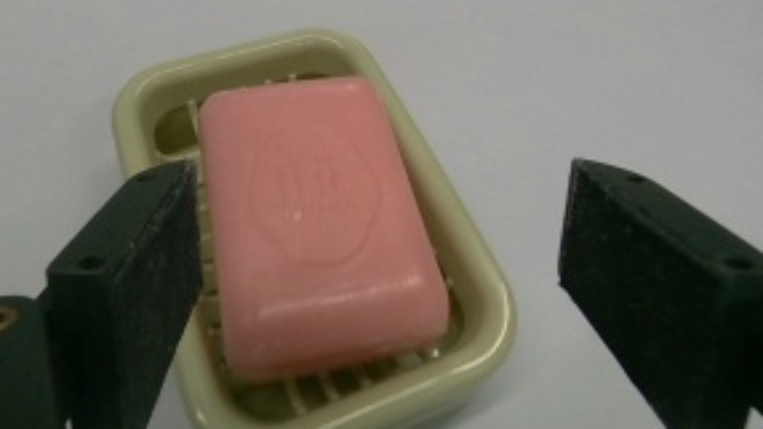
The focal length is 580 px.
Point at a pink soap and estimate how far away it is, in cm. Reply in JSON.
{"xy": [321, 225], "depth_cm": 14.0}
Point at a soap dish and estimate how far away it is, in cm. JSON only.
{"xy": [470, 361], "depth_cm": 13.7}
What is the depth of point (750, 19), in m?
0.253
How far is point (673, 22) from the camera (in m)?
0.250
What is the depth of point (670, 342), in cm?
7.5
